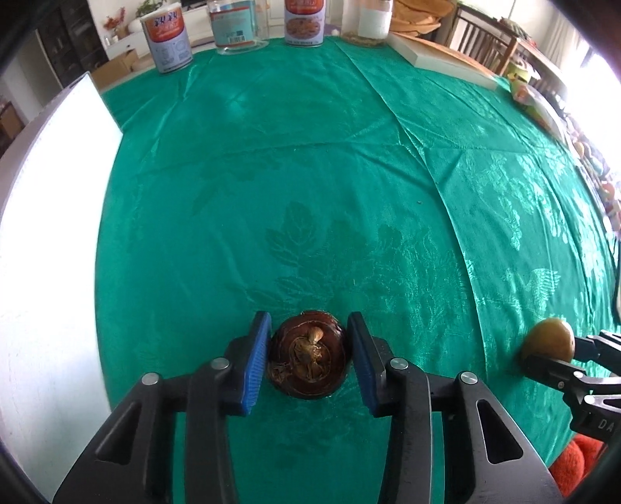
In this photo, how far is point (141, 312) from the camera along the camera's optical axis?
0.419ft

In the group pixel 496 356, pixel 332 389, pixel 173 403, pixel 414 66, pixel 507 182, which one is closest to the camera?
pixel 173 403

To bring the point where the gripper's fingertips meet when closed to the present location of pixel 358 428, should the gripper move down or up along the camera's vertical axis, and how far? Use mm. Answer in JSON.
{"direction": "down", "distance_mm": 63}

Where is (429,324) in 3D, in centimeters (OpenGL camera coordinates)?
(7.5, -4.2, -13.0)

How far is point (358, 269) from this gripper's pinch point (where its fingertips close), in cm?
4.3

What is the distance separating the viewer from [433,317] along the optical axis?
0.433ft

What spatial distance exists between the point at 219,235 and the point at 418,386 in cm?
13.8

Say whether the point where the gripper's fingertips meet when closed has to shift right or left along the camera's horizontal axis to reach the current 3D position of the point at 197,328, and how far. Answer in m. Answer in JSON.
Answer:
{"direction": "left", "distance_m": 0.065}

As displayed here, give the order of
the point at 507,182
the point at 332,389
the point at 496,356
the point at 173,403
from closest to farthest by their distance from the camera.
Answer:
the point at 173,403, the point at 332,389, the point at 496,356, the point at 507,182

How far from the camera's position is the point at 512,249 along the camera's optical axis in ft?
0.497

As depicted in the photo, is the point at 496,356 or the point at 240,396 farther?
the point at 496,356

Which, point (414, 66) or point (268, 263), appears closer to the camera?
point (268, 263)

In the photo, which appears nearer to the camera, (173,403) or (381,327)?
(173,403)

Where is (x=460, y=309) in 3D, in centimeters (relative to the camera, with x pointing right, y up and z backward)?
(10.2, -3.5, -13.4)

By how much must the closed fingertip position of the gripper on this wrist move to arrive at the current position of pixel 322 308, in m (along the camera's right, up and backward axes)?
(0.009, 0.006, -0.003)

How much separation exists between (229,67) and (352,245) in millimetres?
298

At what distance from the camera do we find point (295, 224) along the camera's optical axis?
152 mm

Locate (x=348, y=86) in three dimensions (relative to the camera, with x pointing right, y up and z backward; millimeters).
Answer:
(46, 191, -217)

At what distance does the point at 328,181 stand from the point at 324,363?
121mm

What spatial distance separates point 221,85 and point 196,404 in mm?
301

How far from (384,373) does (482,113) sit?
1.210 feet

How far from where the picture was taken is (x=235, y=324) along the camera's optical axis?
129 mm

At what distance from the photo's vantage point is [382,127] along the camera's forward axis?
190 mm

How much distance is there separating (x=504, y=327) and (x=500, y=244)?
0.069 metres

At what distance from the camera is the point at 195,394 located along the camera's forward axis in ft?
0.202

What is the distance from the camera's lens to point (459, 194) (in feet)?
0.549

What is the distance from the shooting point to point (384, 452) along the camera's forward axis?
0.102 metres
